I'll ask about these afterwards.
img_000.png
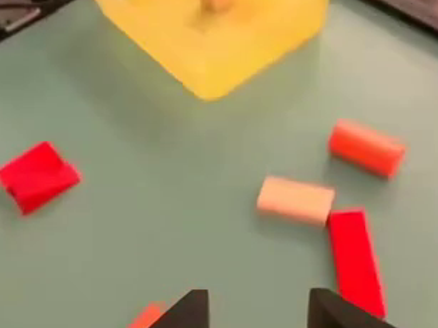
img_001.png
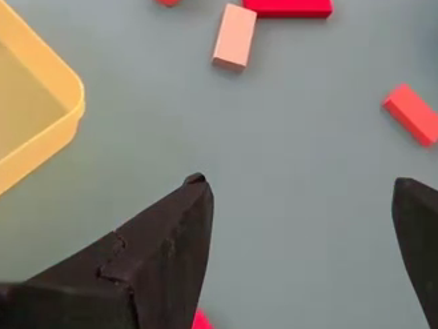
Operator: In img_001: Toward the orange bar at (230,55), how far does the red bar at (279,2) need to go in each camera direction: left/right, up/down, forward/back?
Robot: left: 1.7 inches / down: 2.3 inches / back: 1.5 inches
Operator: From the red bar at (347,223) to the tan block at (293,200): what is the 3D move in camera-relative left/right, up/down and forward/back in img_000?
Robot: left: 1.6 inches / up: 0.8 inches / forward: 0.7 inches
